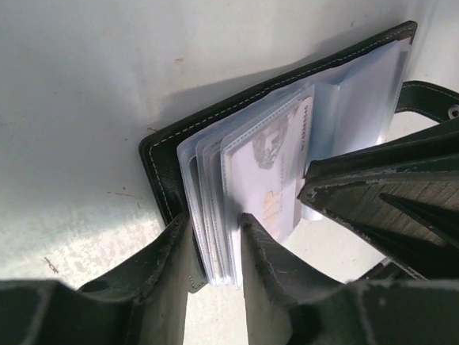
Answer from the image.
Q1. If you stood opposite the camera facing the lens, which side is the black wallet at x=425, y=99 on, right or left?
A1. Left.

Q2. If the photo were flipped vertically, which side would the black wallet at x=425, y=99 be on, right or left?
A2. Right.

